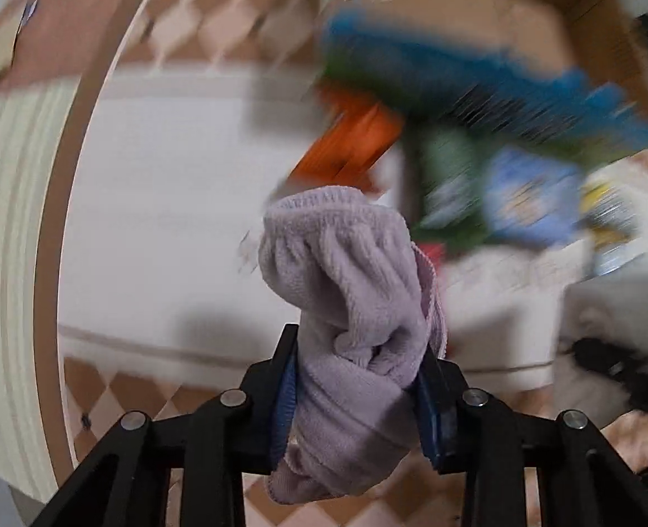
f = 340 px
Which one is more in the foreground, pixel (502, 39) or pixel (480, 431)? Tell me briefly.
The nearer to the camera, of pixel (502, 39) and pixel (480, 431), is pixel (480, 431).

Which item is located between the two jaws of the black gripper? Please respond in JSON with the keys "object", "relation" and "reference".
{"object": "lilac cloth", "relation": "between", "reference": "gripper jaws"}

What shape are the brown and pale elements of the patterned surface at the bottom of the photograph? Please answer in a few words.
Diamond-shaped.

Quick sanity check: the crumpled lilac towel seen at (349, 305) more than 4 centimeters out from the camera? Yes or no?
Yes

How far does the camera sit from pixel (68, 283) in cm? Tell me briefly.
Pixel (68, 283) sits 23 centimeters from the camera.

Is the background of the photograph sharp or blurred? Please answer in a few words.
Blurred.

